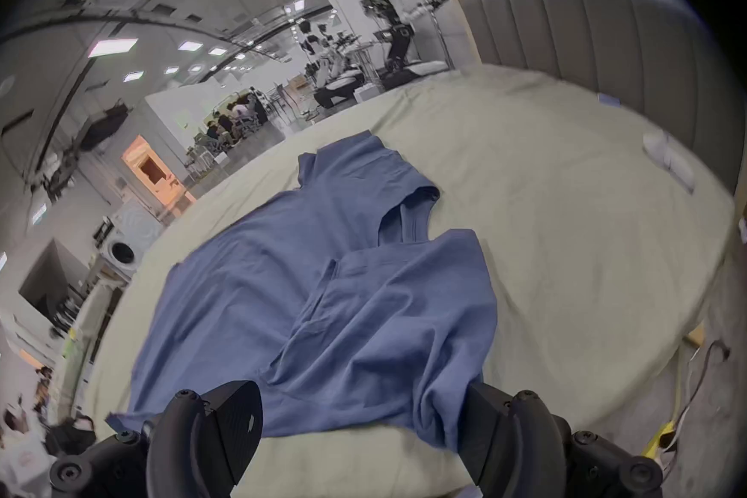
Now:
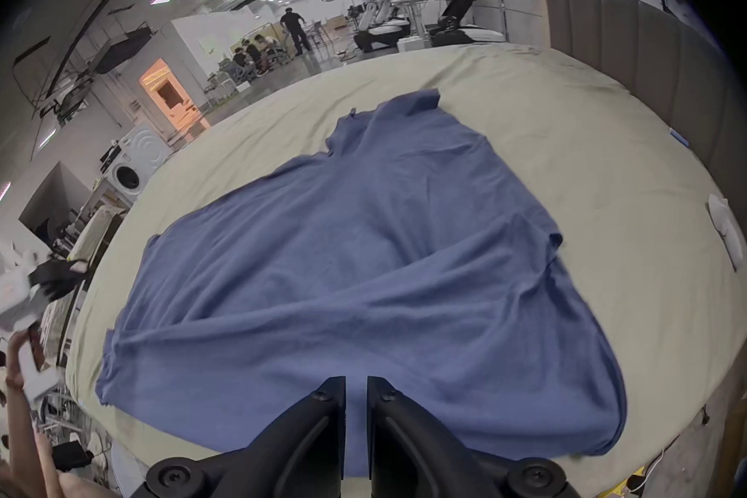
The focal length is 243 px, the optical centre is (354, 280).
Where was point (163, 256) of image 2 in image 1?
[172, 311]
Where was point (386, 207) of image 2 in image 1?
[341, 238]
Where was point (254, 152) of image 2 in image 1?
[239, 216]
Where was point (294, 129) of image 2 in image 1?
[269, 193]
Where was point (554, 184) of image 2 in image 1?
[474, 185]
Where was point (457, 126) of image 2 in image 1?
[394, 163]
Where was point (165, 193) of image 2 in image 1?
[165, 262]
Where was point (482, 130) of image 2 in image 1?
[414, 161]
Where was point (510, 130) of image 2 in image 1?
[437, 154]
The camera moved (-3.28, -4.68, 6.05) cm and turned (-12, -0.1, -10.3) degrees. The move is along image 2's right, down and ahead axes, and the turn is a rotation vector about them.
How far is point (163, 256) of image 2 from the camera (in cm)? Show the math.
Match in image 1: (172, 311)
Lens distortion: too large to triangulate
Depth by eye ~ 35.5 cm
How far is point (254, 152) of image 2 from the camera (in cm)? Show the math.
Match in image 1: (239, 216)
Lens distortion: too large to triangulate
Depth by eye ~ 42.9 cm
